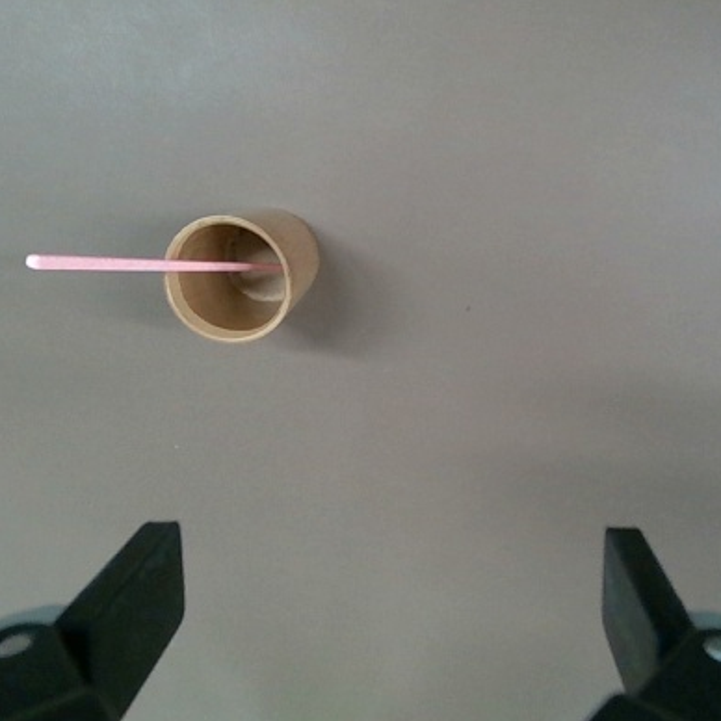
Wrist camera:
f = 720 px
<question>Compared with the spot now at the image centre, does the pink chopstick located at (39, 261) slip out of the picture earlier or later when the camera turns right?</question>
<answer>earlier</answer>
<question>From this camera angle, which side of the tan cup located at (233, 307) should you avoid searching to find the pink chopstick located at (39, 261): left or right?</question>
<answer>right</answer>
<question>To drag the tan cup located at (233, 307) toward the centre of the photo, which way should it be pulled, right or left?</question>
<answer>right</answer>
